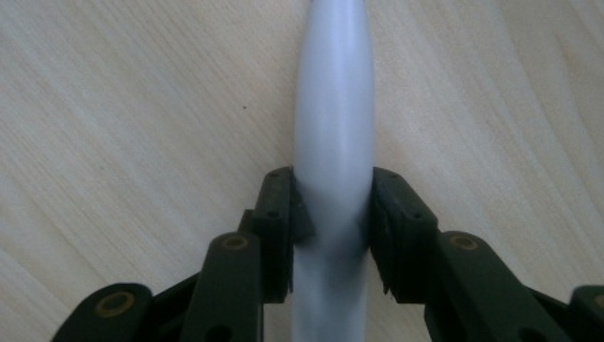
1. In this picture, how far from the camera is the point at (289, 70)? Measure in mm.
110 mm
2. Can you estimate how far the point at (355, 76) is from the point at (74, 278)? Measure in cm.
13.5 cm
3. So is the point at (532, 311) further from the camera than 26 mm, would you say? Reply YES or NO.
YES
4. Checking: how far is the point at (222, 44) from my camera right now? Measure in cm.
10.8 cm
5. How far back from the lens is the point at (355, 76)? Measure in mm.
84 mm
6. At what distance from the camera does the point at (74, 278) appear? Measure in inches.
5.0 in
